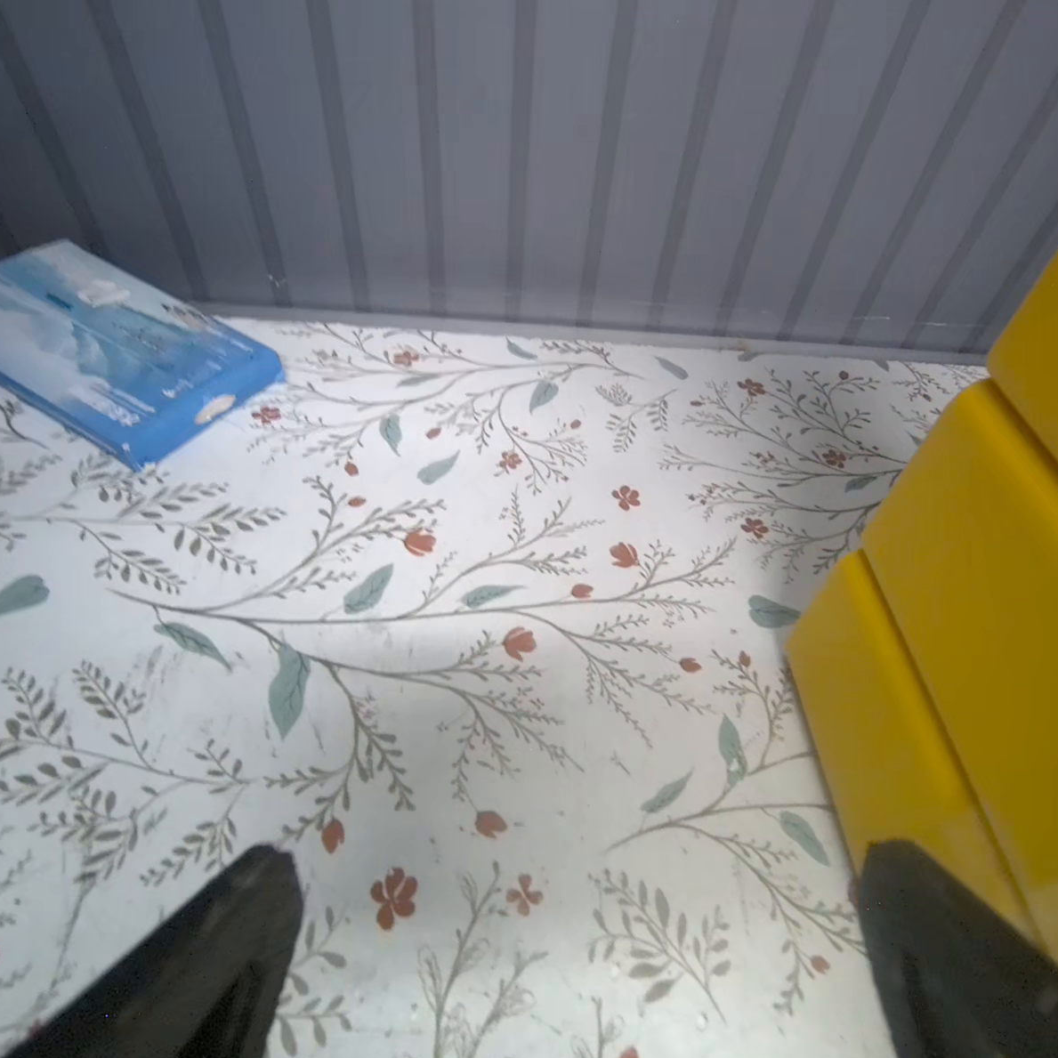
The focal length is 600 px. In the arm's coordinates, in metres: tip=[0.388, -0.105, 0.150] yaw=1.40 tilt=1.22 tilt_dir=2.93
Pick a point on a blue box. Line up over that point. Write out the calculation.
Blue box: pixel (108, 370)
Spot straight below the gripper: (531, 1000)
Gap right in the picture ≈ -0.244 m
Gap up in the picture ≈ 0.258 m
Picture right, in the arm's axes = (cos(yaw), sin(yaw)) = (cos(1.40), sin(1.40)) = (0.170, 0.985)
Picture up, in the arm's axes = (-sin(yaw), cos(yaw)) = (-0.985, 0.170)
Move = gap right × picture right + gap up × picture up = -0.244 × (0.170, 0.985) + 0.258 × (-0.985, 0.170) = (-0.296, -0.196) m
Target = tip + move = (0.388, -0.105) + (-0.296, -0.196) = (0.092, -0.301) m
Distance to move = √((-0.296)² + (-0.196)²) = 0.355 m
Lined up to begin with (within 0.02 m)? 0.355 ≥ 0.02, so no
